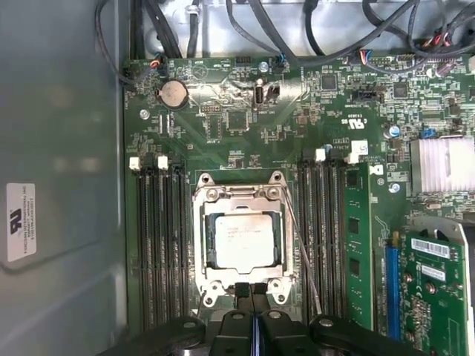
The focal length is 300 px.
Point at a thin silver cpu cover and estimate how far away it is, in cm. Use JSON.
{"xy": [200, 244], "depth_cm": 22.5}
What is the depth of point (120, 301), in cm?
22.0
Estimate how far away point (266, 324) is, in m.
0.11
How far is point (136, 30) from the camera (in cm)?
24.4
